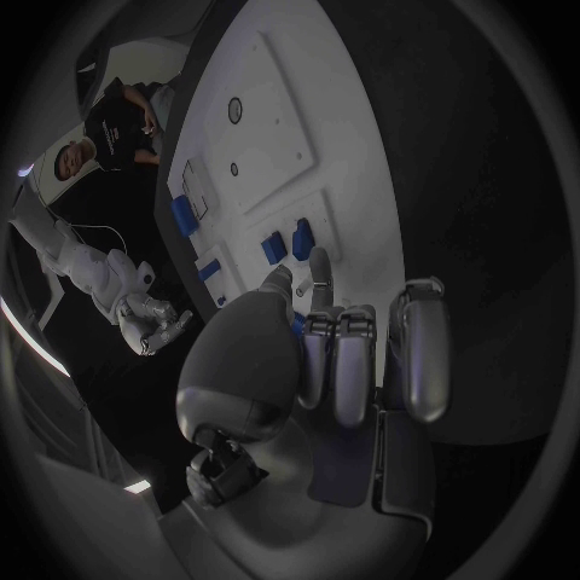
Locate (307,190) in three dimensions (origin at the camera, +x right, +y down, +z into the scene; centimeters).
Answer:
(1.3, -7.0, 13.2)

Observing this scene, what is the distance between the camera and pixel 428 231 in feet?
0.31

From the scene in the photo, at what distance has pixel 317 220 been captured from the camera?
0.429ft

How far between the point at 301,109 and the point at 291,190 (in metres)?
0.06

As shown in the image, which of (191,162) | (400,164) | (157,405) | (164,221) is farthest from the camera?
(157,405)

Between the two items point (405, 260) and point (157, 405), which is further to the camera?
point (157, 405)

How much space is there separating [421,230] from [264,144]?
0.467 feet

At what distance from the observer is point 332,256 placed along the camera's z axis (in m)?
0.14

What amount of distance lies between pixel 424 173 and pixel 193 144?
282 mm

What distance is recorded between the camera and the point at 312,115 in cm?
9.7

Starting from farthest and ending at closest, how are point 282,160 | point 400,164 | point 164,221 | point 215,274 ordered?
point 164,221 → point 215,274 → point 282,160 → point 400,164

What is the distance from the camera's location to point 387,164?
0.09 metres

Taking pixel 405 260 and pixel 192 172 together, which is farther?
pixel 192 172

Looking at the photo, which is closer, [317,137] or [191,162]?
[317,137]

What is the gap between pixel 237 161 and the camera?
0.15m

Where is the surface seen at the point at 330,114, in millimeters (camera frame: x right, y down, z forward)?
(28, -103, 90)

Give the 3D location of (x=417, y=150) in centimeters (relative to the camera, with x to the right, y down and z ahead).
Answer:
(8.5, -7.6, 7.5)

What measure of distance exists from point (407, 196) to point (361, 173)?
0.121ft

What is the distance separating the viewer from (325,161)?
11.1 centimetres

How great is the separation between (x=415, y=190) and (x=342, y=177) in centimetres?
5.5

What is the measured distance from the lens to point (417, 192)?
88 mm

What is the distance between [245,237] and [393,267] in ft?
0.54

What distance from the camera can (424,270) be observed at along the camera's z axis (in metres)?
0.11
